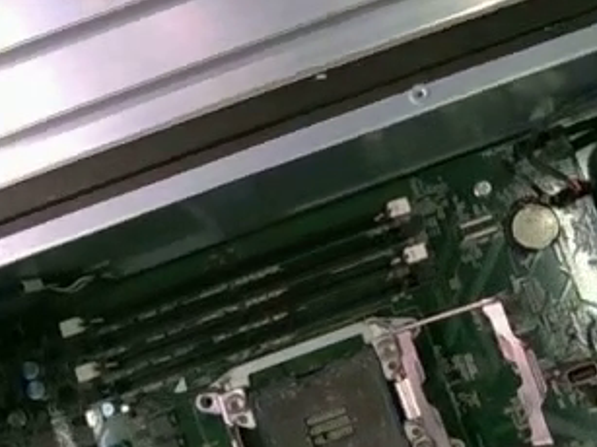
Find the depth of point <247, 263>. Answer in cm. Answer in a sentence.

I'd estimate 34.0 cm.

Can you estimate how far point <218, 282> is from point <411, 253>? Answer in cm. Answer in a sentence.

That's roughly 8.5 cm.

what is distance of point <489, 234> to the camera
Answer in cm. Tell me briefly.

33.9 cm.

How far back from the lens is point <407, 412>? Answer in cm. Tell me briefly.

Approximately 32.3 cm.

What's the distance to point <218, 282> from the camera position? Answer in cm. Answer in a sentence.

The depth is 33.9 cm.

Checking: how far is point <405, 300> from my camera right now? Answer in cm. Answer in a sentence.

Point <405, 300> sits about 33.6 cm away.

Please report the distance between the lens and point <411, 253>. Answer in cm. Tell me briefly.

Roughly 32.1 cm.

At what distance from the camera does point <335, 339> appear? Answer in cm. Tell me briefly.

Somewhere near 33.3 cm.

